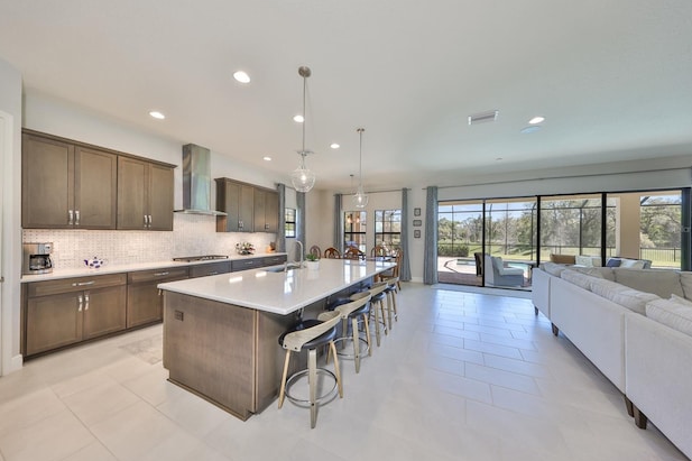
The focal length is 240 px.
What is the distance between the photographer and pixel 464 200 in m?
6.17

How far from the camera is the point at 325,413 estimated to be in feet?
5.94

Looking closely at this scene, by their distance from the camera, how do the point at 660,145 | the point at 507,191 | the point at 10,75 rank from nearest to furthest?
the point at 10,75 < the point at 660,145 < the point at 507,191

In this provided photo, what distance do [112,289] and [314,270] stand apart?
245 centimetres

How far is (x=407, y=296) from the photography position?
5138 millimetres

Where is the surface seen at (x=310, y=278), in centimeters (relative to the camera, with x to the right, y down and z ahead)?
(-37, 50, 257)

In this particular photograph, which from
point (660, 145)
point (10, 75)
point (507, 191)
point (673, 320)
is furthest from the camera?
point (507, 191)

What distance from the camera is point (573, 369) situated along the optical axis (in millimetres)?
2391

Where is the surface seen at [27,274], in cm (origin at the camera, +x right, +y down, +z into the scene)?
(-334, 45, 262)

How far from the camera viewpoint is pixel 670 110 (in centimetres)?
277

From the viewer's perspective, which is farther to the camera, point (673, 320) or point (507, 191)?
point (507, 191)

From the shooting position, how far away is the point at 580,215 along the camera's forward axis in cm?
541

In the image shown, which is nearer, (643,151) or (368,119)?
(368,119)

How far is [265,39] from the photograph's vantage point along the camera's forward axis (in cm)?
187

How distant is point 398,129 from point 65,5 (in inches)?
125

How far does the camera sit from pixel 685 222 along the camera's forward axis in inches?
180

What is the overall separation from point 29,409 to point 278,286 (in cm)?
194

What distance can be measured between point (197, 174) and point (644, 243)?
9.42 meters

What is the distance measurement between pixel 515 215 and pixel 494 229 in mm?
620

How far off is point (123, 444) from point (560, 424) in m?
2.89

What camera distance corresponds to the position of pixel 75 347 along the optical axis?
9.27ft

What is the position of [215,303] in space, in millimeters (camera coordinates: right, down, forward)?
(-995, 556, 1890)

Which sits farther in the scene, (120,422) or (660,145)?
(660,145)
